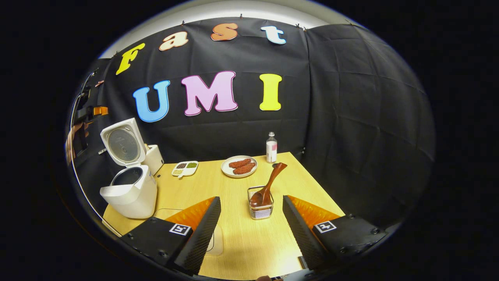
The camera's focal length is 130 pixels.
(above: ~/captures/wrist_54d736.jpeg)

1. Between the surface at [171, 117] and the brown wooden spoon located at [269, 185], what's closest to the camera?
the brown wooden spoon located at [269, 185]
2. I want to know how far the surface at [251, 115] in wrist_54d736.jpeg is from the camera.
around 84.2 cm
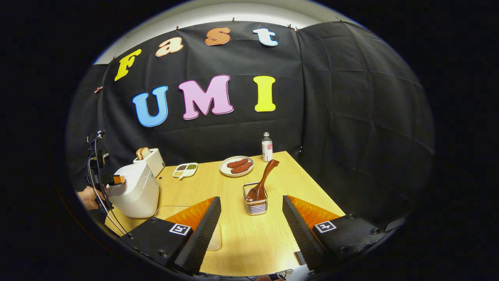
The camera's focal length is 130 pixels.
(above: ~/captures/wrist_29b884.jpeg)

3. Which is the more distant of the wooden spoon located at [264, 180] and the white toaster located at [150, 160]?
the white toaster
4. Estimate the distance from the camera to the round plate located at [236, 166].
around 70.3 cm
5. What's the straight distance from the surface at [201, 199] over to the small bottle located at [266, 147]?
around 46.2 cm
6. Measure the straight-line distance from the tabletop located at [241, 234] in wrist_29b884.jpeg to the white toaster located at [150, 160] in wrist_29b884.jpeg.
around 68.6 cm
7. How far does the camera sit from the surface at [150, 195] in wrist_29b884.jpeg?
around 34.1 cm
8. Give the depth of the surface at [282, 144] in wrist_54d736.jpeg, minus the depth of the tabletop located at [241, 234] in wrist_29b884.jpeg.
68.6 cm
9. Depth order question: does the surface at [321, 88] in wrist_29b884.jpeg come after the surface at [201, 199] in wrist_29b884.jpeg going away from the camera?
yep
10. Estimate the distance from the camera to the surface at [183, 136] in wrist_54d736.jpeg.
around 78.0 cm
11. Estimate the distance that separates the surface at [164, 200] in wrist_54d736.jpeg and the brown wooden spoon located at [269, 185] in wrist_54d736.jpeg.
around 46.8 cm
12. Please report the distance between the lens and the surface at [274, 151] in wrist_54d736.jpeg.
around 68.5 cm
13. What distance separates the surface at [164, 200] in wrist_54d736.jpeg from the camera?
around 40.5 cm
